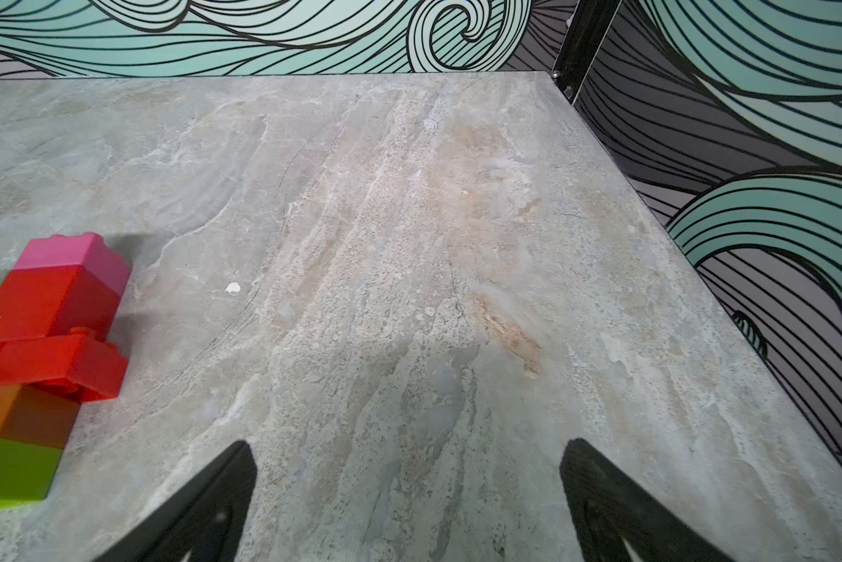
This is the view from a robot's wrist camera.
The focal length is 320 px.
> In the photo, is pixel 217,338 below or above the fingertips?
Pixel 217,338 appears above the fingertips in the photo.
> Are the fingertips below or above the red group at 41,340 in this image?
The fingertips appear below the red group at 41,340 in the image.
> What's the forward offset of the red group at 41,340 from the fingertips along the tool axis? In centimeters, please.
Looks like 4.9 cm.
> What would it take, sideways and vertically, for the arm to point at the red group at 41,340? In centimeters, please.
The offset is 16.0 cm left and 0.3 cm up.
